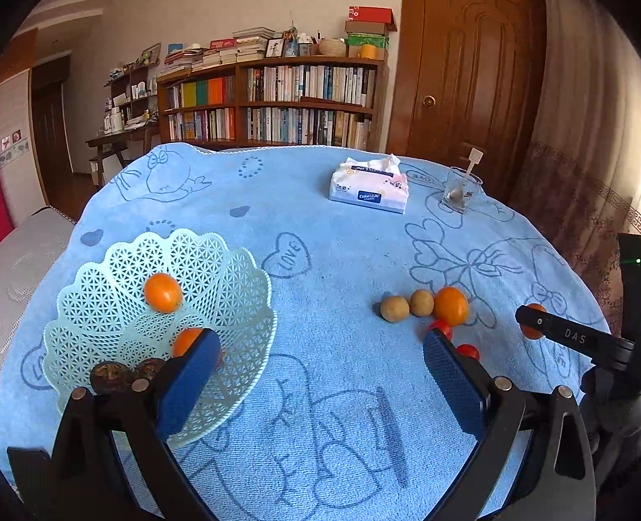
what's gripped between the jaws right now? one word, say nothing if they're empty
nothing

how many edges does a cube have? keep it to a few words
12 edges

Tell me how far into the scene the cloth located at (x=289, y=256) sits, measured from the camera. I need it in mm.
301 mm.

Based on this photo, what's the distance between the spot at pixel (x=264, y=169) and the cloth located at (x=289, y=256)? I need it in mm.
264 mm.

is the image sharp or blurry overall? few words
mostly sharp

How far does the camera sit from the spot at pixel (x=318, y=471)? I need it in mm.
128 mm.

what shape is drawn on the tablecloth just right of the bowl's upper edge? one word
heart

